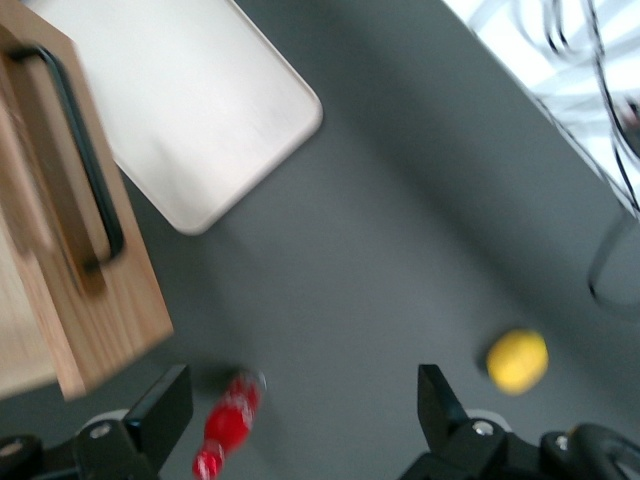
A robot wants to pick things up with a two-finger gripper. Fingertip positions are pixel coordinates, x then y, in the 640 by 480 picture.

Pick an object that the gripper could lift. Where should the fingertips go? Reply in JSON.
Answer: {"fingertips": [[481, 348], [519, 391]]}

